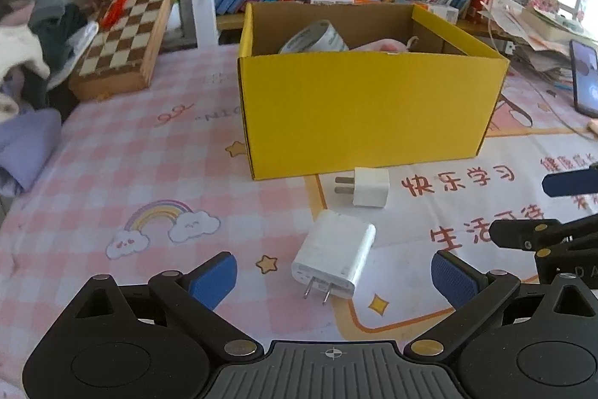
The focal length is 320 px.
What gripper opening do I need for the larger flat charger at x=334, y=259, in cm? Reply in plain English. The span of the larger flat charger at x=334, y=259 from edge to edge is 4.4 cm.
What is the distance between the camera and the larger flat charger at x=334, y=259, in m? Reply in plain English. The z-distance from the camera to the larger flat charger at x=334, y=259 is 0.201 m.
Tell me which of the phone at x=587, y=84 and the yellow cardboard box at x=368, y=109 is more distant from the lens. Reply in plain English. Comparing the phone at x=587, y=84 with the yellow cardboard box at x=368, y=109, the object at greater depth is the phone.
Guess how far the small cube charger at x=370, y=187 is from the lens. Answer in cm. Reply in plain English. The small cube charger at x=370, y=187 is at a depth of 25.7 cm.
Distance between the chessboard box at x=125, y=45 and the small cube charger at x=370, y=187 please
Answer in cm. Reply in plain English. The straight-line distance between the chessboard box at x=125, y=45 and the small cube charger at x=370, y=187 is 44.7 cm.
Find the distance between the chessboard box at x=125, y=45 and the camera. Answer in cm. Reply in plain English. The distance between the lens and the chessboard box at x=125, y=45 is 39.7 cm.
